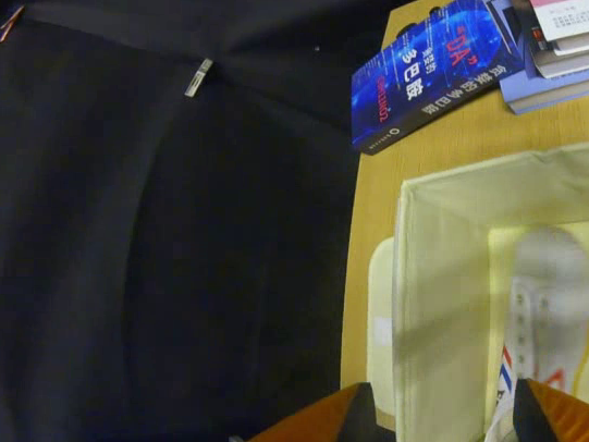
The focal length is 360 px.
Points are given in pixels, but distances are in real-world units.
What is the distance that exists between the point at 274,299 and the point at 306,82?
2.070ft

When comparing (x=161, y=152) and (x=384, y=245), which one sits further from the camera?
(x=161, y=152)

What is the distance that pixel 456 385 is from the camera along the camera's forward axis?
0.819ft

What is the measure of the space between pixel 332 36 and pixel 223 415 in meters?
1.087

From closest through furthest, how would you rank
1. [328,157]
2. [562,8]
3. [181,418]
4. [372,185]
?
[562,8], [372,185], [181,418], [328,157]

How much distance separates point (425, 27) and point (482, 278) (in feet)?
1.304

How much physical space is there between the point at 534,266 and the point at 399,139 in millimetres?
282

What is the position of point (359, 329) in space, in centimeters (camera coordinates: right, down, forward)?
(8.4, 17.2, 47.3)

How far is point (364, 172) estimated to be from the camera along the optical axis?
0.523m

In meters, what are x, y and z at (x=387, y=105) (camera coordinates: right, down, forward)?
(0.112, -0.180, 0.449)

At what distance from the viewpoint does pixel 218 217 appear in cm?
85.3

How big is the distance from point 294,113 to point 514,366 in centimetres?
85.5

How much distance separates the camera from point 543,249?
0.269 meters

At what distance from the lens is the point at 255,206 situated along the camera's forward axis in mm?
891

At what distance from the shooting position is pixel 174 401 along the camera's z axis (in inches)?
29.38

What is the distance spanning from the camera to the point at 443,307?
24.9 centimetres

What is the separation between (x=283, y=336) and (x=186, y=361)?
0.273 m

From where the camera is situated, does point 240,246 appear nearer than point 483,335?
No

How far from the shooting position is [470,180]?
203 mm

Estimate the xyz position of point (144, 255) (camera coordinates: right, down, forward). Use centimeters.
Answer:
(-35.5, 7.6, 76.8)

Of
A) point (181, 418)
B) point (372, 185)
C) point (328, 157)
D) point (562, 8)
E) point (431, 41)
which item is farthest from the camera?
point (328, 157)

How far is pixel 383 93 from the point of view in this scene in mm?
462

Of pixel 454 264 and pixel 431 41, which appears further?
pixel 431 41
